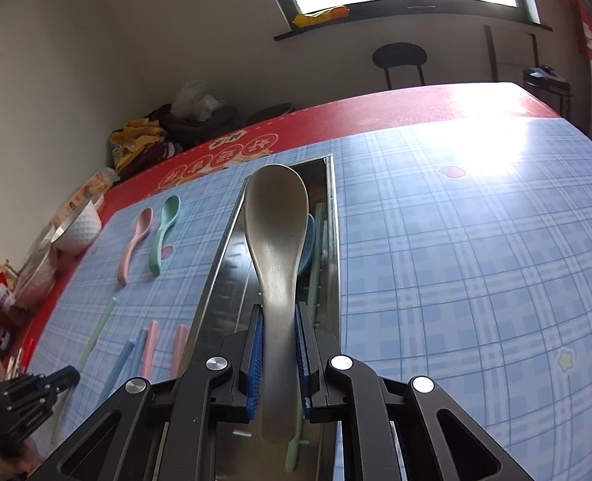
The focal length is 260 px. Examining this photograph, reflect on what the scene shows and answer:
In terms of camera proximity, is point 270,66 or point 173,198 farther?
point 270,66

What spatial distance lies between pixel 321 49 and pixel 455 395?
1.267 m

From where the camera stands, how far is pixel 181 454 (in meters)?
0.040

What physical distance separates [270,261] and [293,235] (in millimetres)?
20

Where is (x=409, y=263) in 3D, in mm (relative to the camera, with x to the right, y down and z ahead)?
(84, 17, 182)

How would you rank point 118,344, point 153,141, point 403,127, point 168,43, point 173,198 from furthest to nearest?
1. point 168,43
2. point 153,141
3. point 173,198
4. point 403,127
5. point 118,344

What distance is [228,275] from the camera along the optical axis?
7.78 inches

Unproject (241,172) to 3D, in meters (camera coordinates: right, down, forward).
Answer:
(-0.084, -0.106, 0.392)

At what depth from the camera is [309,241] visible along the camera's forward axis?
207 millimetres

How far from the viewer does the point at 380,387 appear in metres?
0.068

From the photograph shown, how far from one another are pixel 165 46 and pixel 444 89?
1293 millimetres

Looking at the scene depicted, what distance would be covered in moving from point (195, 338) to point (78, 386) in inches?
8.65

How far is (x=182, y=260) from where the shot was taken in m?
0.282

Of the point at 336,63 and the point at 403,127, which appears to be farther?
the point at 336,63

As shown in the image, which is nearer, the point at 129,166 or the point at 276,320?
the point at 276,320

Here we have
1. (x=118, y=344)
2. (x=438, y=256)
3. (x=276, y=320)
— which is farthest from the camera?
(x=118, y=344)

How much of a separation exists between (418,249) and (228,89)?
1276 millimetres

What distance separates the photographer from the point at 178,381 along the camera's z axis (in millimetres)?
68

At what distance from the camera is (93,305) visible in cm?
28.9

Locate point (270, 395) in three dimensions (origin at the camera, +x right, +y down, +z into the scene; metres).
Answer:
(-0.009, 0.063, 0.094)

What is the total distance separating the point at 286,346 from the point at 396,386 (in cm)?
5.0

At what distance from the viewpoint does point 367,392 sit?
0.063m

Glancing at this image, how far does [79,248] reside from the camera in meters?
0.440
